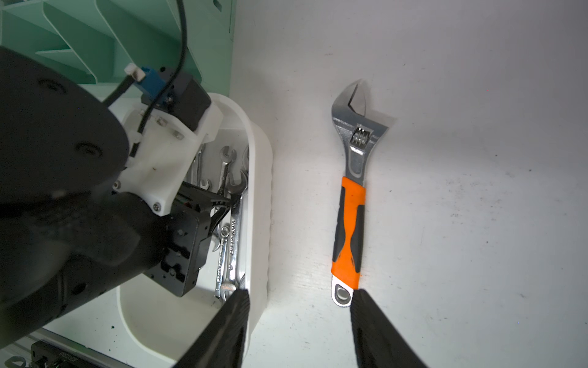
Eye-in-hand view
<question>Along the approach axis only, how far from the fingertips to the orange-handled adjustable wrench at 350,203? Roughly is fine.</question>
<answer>11 cm</answer>
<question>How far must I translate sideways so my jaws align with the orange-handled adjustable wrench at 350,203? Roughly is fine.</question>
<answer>right by 5 cm</answer>
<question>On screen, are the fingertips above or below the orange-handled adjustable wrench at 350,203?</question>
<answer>below</answer>
